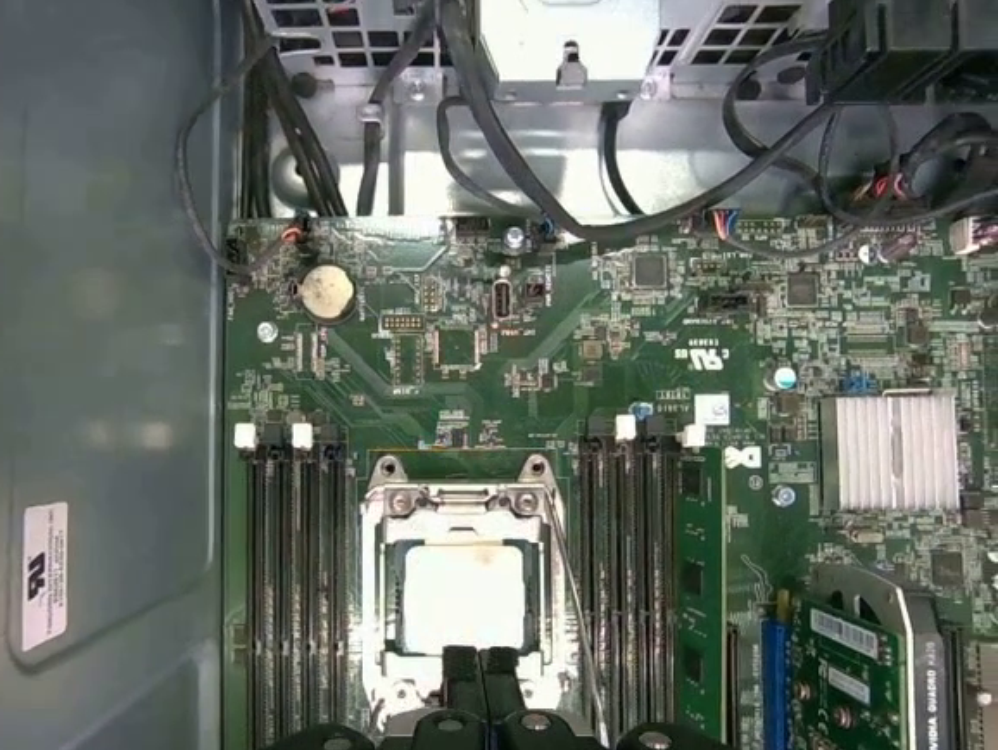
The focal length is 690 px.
<question>How wide should I open the fingers to get around the finned heatsink at pixel (888, 451) in centimetres?</question>
<answer>Best guess: 4.6 cm.</answer>
